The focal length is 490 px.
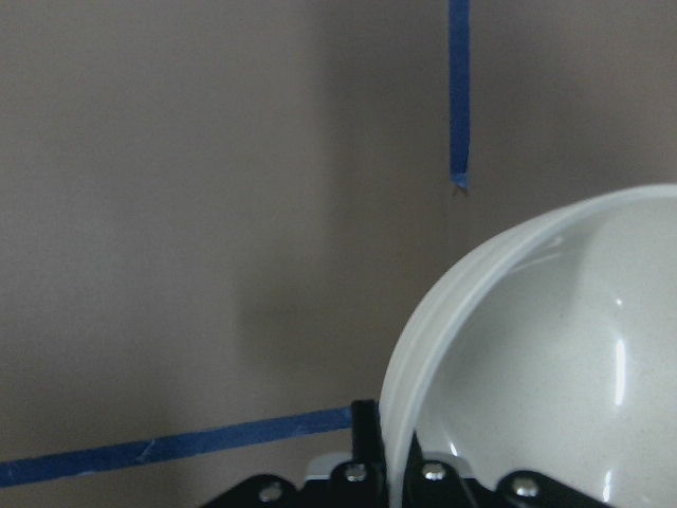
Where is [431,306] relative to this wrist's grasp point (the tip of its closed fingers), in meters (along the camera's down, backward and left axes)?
(-0.041, -0.002, -0.017)

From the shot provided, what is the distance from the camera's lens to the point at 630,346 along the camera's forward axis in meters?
0.20

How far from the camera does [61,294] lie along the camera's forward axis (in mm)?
180

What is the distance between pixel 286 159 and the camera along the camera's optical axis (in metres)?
0.20

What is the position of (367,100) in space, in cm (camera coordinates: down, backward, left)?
(-6.4, -20.3, -1.1)

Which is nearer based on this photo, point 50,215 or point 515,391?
point 50,215

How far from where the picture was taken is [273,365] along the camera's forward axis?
204 mm

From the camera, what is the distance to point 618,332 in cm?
19.9

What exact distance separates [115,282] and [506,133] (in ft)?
0.58

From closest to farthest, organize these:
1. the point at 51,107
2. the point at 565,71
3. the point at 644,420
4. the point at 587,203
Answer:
the point at 587,203 < the point at 51,107 < the point at 644,420 < the point at 565,71

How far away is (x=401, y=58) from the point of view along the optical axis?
20.5 cm

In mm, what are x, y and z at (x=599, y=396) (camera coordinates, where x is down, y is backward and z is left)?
(58, -202, -107)

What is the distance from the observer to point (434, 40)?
20.8 centimetres

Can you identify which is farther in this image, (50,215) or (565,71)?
(565,71)

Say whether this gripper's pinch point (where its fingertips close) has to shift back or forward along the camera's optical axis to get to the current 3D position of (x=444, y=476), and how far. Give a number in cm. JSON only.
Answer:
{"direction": "back", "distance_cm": 4.9}

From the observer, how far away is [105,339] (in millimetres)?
186

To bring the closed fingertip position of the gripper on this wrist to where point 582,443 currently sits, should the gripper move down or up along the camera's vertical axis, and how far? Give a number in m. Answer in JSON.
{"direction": "down", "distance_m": 0.020}

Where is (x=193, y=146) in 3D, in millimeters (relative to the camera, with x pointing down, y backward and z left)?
(-42, -187, 56)

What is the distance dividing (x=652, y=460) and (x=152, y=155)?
229mm

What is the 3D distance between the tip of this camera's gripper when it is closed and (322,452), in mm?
64

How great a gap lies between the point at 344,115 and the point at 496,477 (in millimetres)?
160

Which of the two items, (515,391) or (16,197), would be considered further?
(515,391)

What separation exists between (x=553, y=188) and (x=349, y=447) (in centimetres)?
15.1

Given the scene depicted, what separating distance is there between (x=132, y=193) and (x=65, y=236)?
0.093 feet

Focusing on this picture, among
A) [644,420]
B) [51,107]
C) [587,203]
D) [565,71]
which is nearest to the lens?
[587,203]

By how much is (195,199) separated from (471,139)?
0.12 meters

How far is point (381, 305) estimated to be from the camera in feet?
0.70
